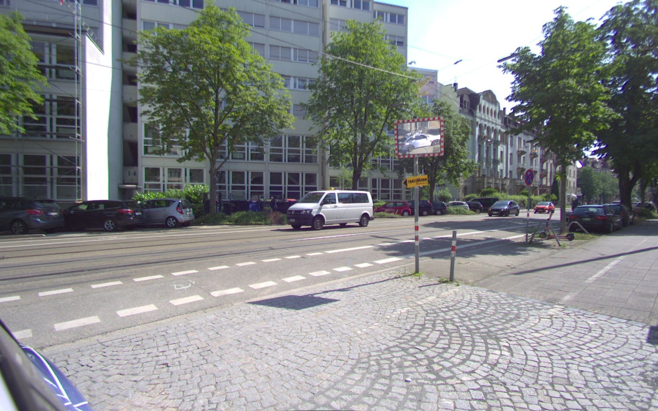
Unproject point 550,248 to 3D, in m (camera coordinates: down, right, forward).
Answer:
(1.43, 7.53, 11.38)

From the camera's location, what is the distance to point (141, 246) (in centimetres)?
1144

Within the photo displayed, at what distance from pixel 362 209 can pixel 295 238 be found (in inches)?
227

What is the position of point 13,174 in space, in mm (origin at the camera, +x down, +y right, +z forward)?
(-1785, -19157, 21110)

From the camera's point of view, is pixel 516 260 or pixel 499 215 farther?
pixel 499 215

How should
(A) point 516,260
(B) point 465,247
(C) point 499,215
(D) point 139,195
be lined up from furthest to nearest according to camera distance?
1. (C) point 499,215
2. (D) point 139,195
3. (B) point 465,247
4. (A) point 516,260

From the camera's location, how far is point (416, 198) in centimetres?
4639

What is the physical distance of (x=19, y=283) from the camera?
20.4 ft

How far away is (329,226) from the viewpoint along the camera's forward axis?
1692cm

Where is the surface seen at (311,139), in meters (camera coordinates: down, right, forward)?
(-6.55, -1.34, 35.28)

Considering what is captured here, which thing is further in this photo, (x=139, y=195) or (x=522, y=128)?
(x=139, y=195)

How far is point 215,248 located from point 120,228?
319 inches

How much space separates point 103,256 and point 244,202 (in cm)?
1822

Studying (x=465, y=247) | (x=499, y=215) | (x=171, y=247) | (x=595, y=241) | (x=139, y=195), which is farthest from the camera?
(x=499, y=215)

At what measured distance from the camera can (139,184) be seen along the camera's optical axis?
1154 inches

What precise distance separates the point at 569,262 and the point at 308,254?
21.3 feet

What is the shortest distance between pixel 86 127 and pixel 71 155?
1969 millimetres

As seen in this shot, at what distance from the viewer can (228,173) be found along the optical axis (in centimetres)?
3297

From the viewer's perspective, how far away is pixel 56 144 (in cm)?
2163

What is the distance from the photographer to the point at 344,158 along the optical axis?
34.3m

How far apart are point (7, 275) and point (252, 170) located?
27.1 metres

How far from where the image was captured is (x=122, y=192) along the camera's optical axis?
29761 mm

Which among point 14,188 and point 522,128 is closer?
point 522,128
